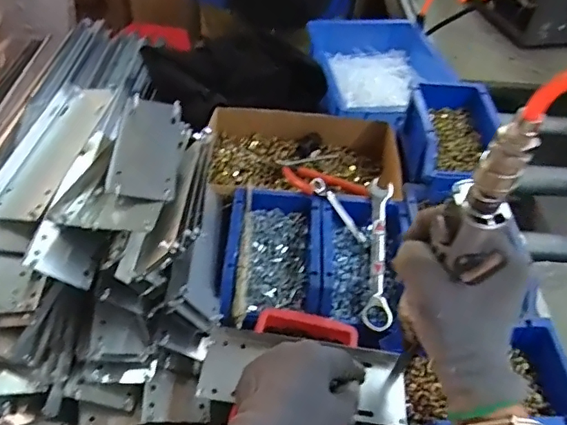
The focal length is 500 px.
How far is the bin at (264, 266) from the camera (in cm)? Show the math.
Edge pixels: (251, 190), (251, 327)
True size across the view ≈ 15.3 cm
Size in pixels = 327 - 190 = 137 px
Distance from the camera = focal length · true size / size in pixels = 500 · 15.3 / 137 = 55.8 cm
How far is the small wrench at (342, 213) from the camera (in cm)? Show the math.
Edge pixels: (312, 179), (367, 244)
True size across the view ≈ 10.1 cm
Size in pixels = √((367 - 312)² + (244 - 179)²) = 85 px
Distance from the camera = focal length · true size / size in pixels = 500 · 10.1 / 85 = 59.4 cm
